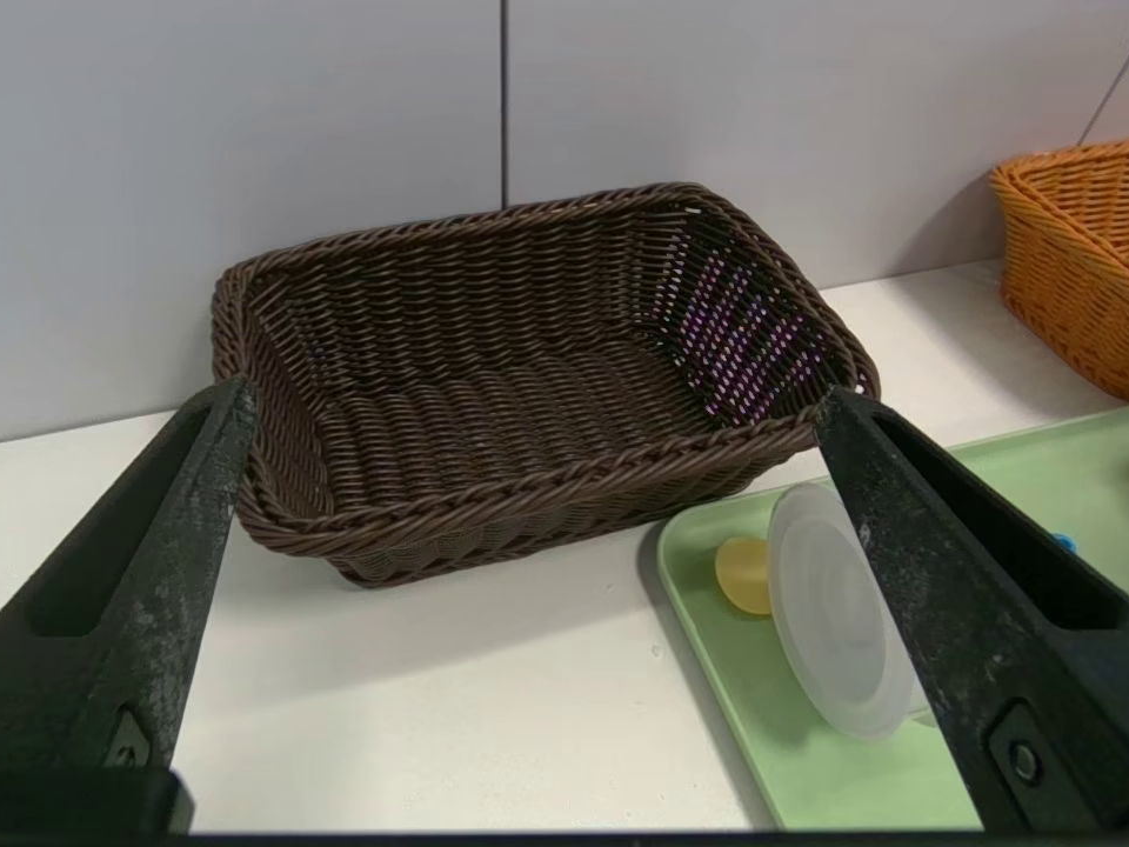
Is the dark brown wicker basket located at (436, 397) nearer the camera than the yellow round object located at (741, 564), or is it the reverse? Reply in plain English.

Should be the yellow round object.

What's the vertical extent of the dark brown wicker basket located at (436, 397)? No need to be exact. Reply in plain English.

It's 0.11 m tall.

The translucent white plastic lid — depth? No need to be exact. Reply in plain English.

Roughly 0.31 m.

